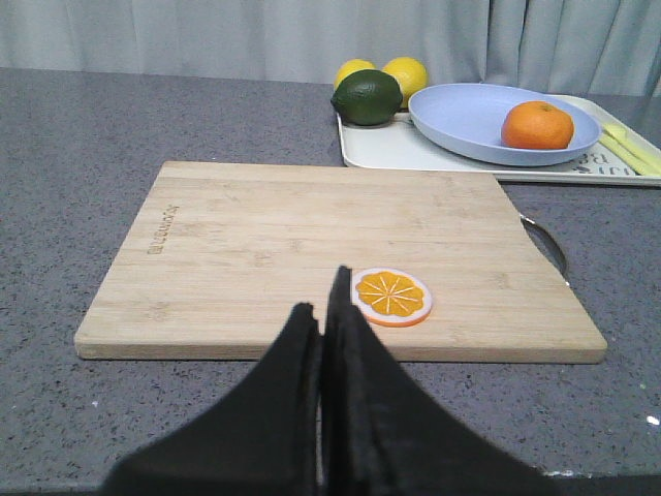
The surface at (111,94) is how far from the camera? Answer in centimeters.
Approximately 69.4 cm
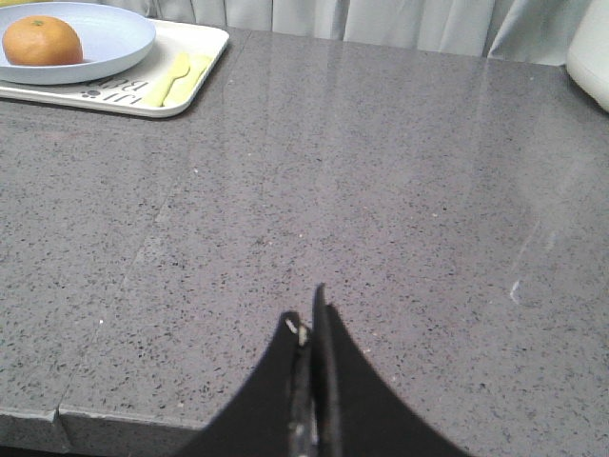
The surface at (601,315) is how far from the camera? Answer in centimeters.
Approximately 33.1 cm
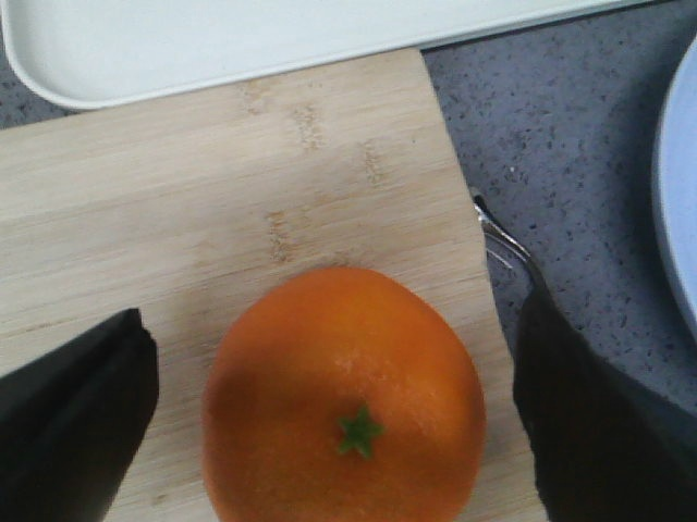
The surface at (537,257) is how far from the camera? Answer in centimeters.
Approximately 20.4 cm
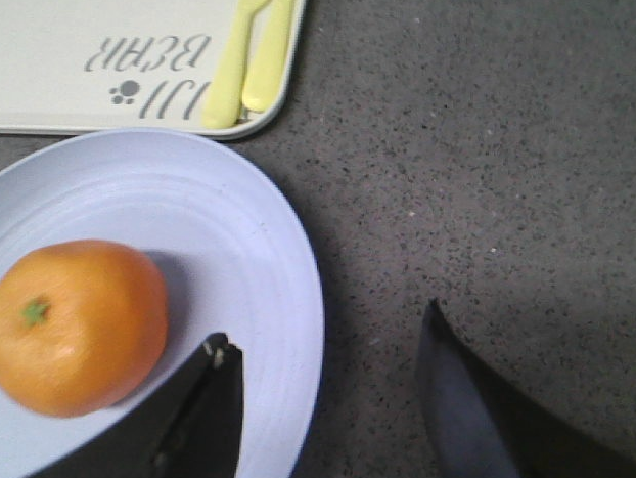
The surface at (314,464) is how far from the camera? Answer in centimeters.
Approximately 21.8 cm
